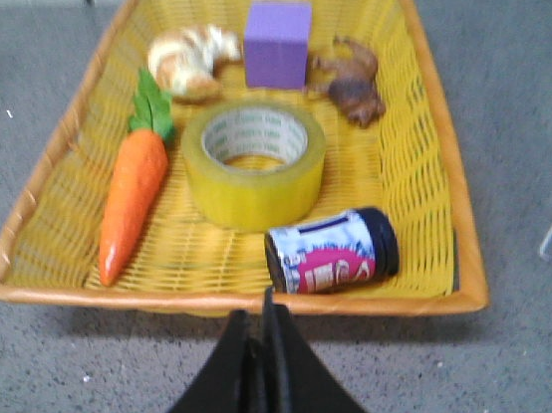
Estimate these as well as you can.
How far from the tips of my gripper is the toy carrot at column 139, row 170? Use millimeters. It measures 287 millimeters.
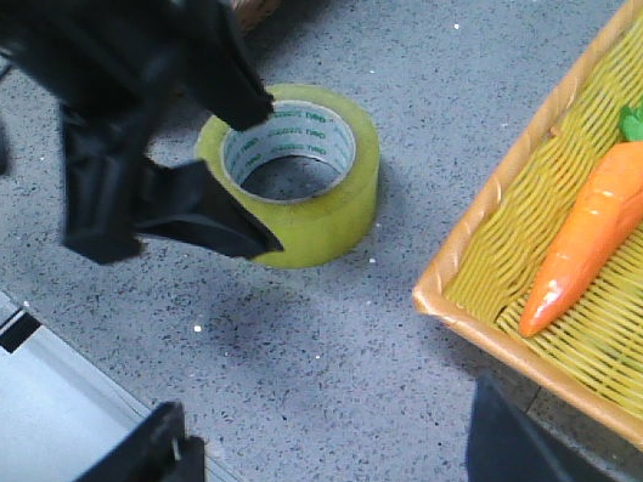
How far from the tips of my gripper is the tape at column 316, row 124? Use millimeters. It measures 301 millimeters.
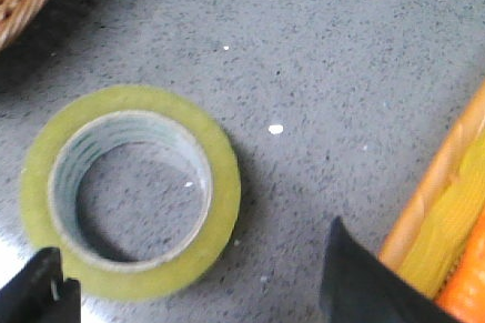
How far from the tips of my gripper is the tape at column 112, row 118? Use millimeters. It measures 178 millimeters.
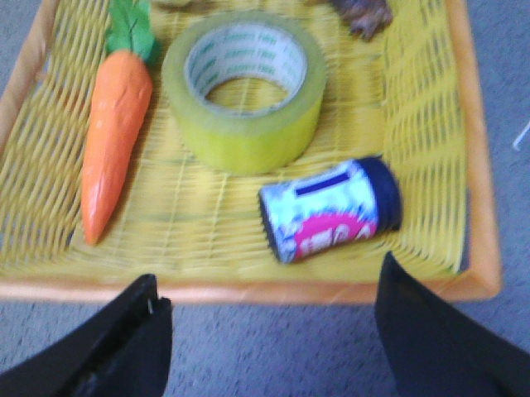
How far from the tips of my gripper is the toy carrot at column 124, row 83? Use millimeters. It measures 235 millimeters.
